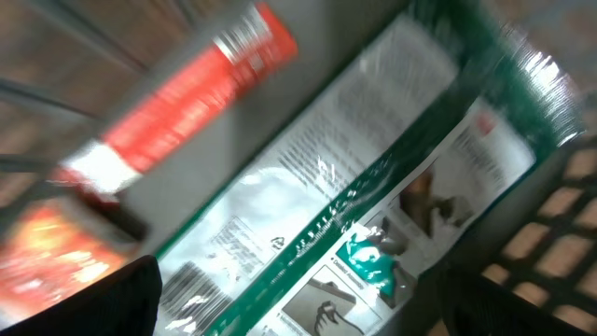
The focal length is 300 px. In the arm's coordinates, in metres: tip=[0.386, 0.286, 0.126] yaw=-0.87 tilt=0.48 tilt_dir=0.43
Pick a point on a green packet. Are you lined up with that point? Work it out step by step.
Green packet: at (442, 116)
Where the gripper would land: (279, 224)
Offset right in the image: about 0.097 m
Offset up in the image: about 0.066 m
Image right, in the arm's axes = (cos(yaw), sin(yaw)) = (cos(-0.87), sin(-0.87)) = (0.645, -0.764)
Image up, in the arm's axes = (-sin(yaw), cos(yaw)) = (0.764, 0.645)
Move = offset right * image right + offset up * image up = 0.097 * (0.645, -0.764) + 0.066 * (0.764, 0.645) = (0.113, -0.032) m
New position = tip + move = (0.386, 0.286) + (0.113, -0.032) = (0.499, 0.254) m
Distance to move = sqrt(0.113^2 + (-0.032)^2) = 0.117 m
Lined up (within 0.02 m)? 0.117 >= 0.02, so no
